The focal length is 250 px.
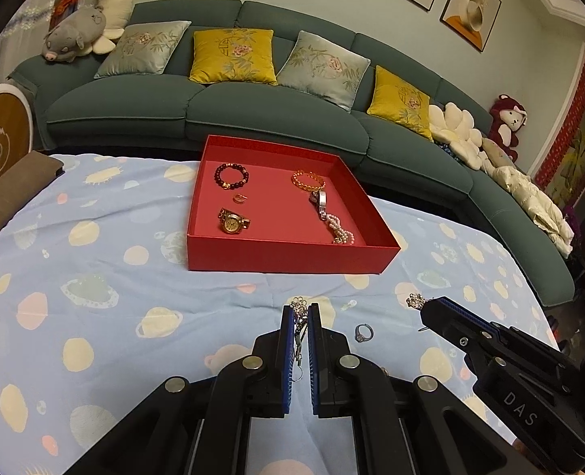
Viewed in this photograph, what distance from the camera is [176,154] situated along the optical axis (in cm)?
94.8

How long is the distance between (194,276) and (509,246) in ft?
3.863

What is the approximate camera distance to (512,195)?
1079 millimetres

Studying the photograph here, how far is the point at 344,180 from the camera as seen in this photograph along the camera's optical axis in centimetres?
42.0

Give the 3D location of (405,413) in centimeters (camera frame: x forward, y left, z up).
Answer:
(5.8, -3.4, -5.4)

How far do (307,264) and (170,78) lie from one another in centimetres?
107.4

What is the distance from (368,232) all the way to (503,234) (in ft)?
3.187

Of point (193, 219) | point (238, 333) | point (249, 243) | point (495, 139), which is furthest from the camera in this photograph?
point (495, 139)

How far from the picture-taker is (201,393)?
6.5cm

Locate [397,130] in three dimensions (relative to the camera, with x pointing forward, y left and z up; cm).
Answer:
(106.1, -50.1, 52.7)

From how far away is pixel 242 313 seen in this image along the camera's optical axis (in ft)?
0.732

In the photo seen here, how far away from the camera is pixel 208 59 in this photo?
89.9cm

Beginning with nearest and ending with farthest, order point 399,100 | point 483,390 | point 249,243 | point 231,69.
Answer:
point 483,390
point 249,243
point 231,69
point 399,100

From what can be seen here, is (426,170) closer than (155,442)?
No

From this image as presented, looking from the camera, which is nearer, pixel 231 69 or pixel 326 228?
pixel 326 228

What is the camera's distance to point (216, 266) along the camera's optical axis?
0.242 meters

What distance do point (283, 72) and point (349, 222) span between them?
1080 millimetres

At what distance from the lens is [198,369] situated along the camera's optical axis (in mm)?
171

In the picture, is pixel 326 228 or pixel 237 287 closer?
pixel 237 287

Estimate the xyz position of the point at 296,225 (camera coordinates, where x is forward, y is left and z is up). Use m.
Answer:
(0.340, -0.005, 0.017)

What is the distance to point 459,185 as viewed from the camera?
1058mm

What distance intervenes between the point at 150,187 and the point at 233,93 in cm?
71.9

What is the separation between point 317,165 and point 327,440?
420 mm
